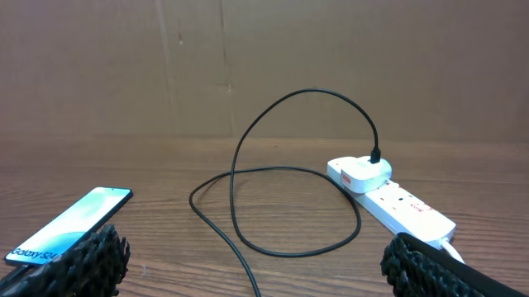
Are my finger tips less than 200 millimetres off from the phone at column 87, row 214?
Nope
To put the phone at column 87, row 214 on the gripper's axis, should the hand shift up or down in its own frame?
down
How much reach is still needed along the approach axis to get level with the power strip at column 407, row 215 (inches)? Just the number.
7.9
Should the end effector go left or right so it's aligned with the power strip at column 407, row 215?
right
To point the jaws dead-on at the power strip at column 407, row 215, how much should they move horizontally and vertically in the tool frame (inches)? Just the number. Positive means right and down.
7.2, 5.8
